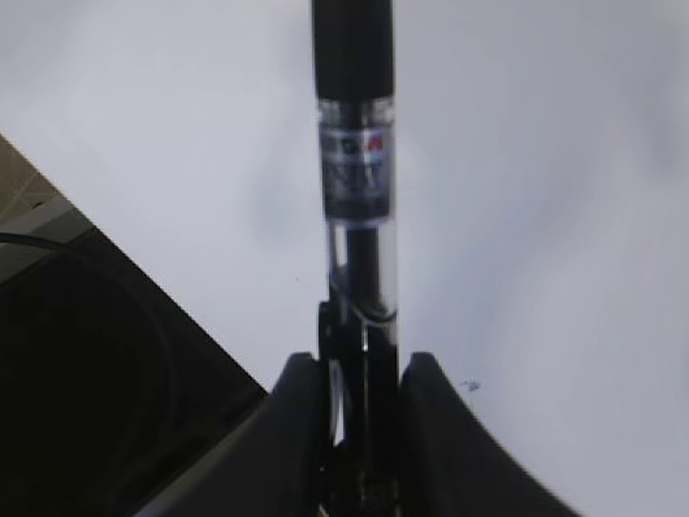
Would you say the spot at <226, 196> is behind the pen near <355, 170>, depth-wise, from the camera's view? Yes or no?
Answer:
Yes
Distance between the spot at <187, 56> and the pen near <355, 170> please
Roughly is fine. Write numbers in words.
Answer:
Twenty-three centimetres
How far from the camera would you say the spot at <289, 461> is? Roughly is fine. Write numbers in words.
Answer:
Eight centimetres
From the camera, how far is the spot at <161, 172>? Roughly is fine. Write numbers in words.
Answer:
Thirty-one centimetres
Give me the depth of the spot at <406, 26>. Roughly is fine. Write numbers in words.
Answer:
Twenty-eight centimetres
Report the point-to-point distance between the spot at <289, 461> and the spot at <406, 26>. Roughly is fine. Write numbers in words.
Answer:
Twenty-four centimetres
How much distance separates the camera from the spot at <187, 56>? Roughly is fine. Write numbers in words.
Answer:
Thirty centimetres
